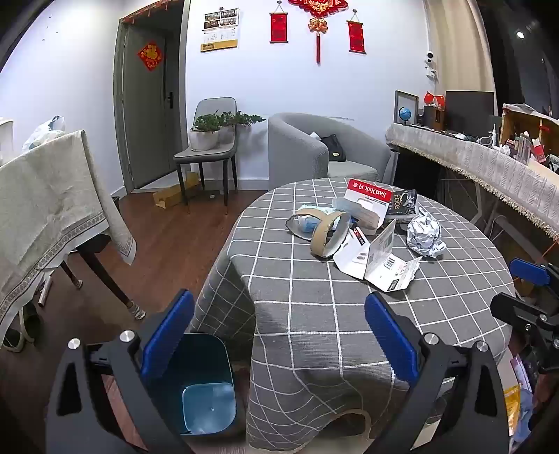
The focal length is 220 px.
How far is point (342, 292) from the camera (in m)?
0.198
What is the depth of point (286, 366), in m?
0.157
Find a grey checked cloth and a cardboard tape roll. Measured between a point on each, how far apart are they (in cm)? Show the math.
Grey checked cloth: pixel (286, 306), depth ~ 18.5 cm
Cardboard tape roll: pixel (325, 249), depth ~ 25.0 cm
Gap across the image ~ 6.6 cm
Depth gap = 25.0 - 18.5 = 6.5 cm
Total distance = sqrt(gap across the image**2 + depth gap**2) = sqrt(6.6**2 + 6.5**2) = 9.3 cm
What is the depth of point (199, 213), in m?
1.474
